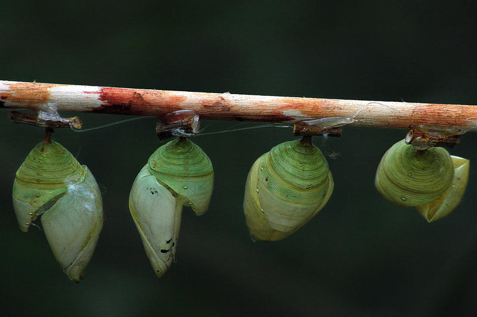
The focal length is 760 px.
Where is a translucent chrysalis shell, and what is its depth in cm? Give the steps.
Position in the image: (60, 204)
Opposite edges: (37, 145), (81, 276)
Size in the image = sqrt((81 - 37)^2 + (276 - 145)^2) = 138 px
Physical size: about 3.2 cm
Depth = focal length * physical size / size in the image = 760 * 3.2 / 138 = 17.6 cm
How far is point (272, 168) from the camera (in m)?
0.178
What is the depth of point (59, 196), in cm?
17.4
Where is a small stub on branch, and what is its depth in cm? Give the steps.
Position in the image: (44, 121)
Opposite edges: (8, 117), (81, 124)
Size in the image = sqrt((81 - 8)^2 + (124 - 117)^2) = 73 px
Physical size: about 1.6 cm
Depth = focal length * physical size / size in the image = 760 * 1.6 / 73 = 16.7 cm
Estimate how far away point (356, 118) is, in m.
0.169
